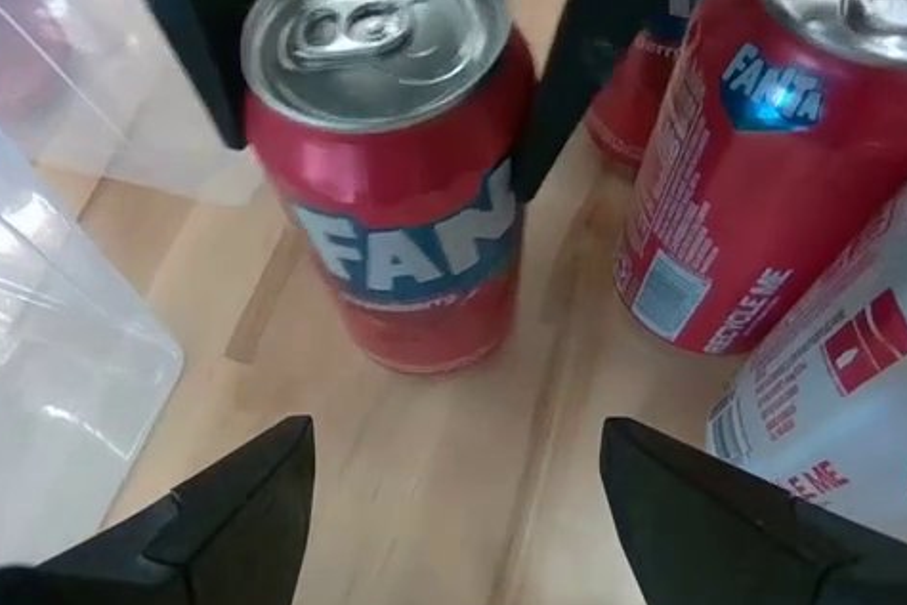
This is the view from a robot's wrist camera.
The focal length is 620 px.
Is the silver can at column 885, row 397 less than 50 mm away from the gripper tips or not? No
